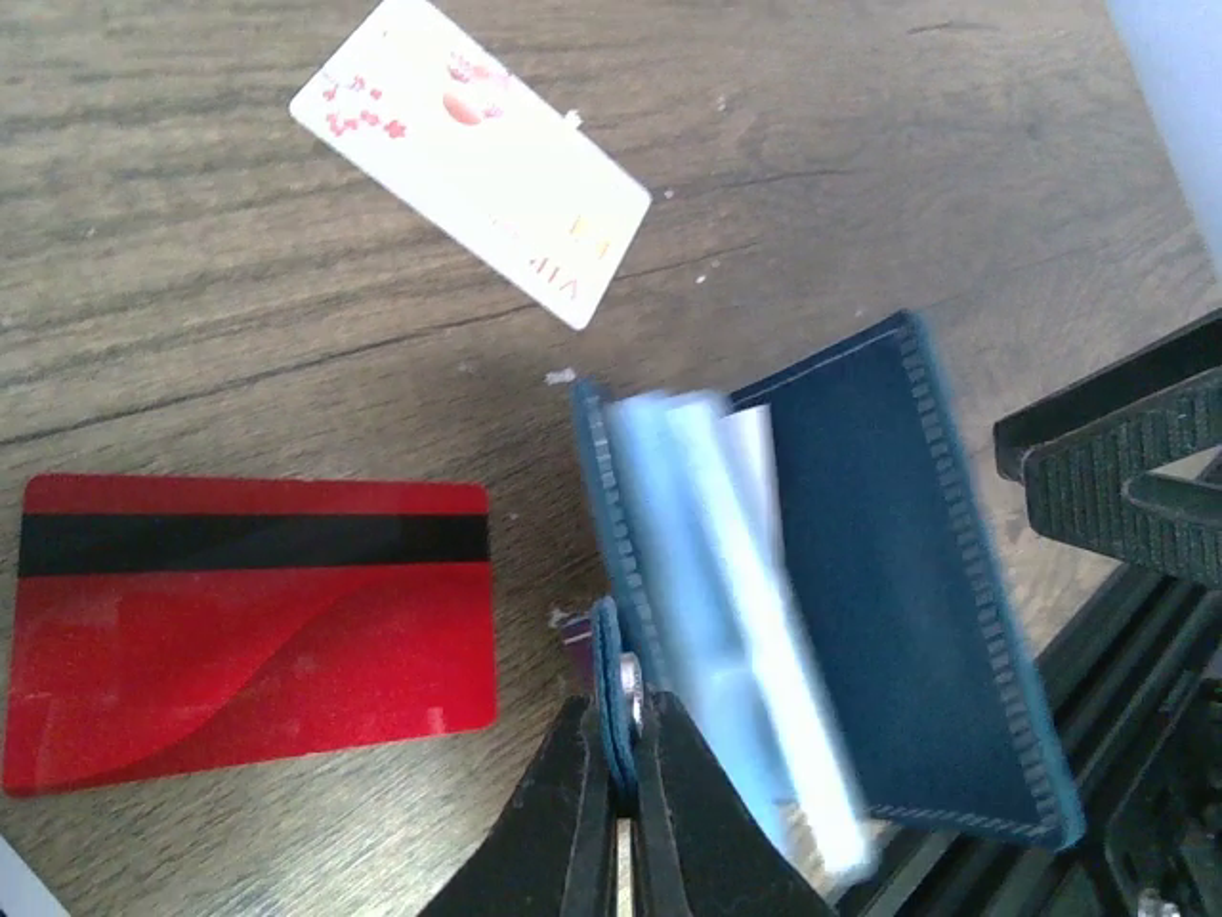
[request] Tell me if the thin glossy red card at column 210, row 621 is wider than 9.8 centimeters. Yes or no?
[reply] No
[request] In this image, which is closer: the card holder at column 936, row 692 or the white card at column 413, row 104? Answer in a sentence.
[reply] The card holder is closer.
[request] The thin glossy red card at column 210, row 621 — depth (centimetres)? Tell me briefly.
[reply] 13.9 centimeters or so.
